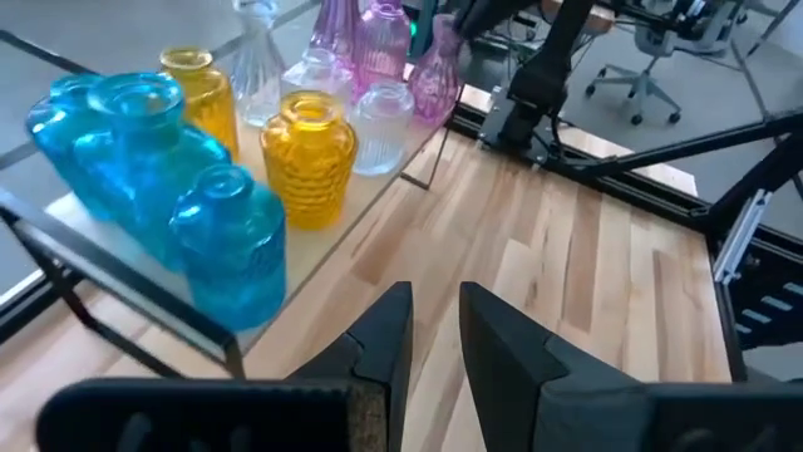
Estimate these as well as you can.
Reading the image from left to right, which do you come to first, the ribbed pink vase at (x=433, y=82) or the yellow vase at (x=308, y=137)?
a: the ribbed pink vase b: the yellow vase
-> b: the yellow vase
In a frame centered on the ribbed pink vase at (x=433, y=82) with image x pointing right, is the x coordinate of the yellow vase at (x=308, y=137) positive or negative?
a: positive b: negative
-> b: negative
